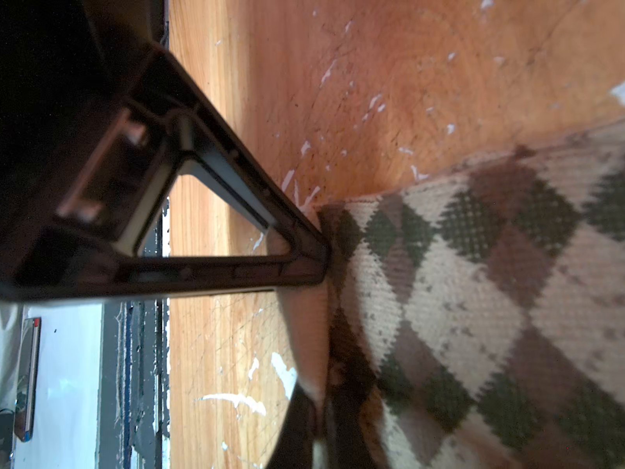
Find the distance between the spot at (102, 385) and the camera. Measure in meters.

I'd estimate 0.242 meters.

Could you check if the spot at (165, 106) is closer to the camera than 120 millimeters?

yes

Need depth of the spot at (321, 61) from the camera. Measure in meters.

0.116 meters or so.

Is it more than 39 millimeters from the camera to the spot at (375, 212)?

yes

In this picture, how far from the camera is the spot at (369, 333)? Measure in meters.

It's roughly 0.083 meters from the lens.

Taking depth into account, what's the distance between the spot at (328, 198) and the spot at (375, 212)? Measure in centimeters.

About 3.0 centimeters, straight-line.

